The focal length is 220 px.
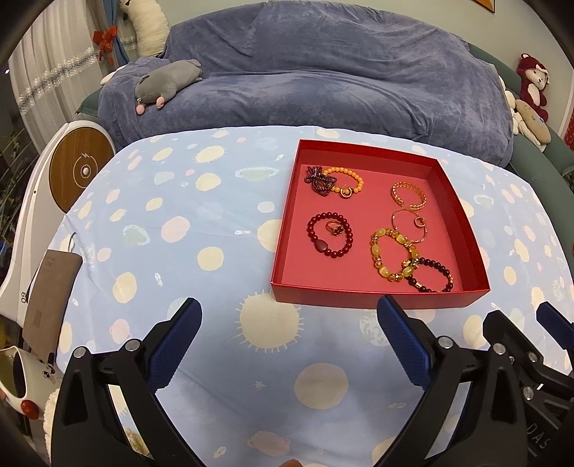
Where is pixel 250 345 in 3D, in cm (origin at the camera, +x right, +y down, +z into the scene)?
(-3.7, 11.0, 19.6)

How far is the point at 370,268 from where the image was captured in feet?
0.791

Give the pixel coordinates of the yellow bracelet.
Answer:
(394, 257)

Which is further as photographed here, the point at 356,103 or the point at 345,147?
the point at 356,103

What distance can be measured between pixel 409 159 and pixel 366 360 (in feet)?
1.023

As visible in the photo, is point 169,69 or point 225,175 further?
point 169,69

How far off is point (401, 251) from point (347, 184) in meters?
0.135

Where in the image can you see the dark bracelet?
(436, 274)

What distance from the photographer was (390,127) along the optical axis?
756 mm

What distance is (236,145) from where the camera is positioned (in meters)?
0.415

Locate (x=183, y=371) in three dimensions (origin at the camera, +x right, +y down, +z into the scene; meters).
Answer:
(-0.106, 0.141, 0.175)

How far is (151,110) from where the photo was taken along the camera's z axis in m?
0.800

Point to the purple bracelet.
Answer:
(319,179)

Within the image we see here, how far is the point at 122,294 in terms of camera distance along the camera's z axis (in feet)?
0.739

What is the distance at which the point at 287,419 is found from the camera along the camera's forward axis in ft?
0.491

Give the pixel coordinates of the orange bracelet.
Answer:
(346,181)

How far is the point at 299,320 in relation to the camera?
0.212 m

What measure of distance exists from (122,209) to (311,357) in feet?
1.272

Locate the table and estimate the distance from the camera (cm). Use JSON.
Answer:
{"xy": [172, 186], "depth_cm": 34.6}

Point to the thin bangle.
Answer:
(409,226)

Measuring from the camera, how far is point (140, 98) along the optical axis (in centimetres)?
76.3

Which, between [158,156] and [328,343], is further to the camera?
[158,156]

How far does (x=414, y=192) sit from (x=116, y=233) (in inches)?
19.72
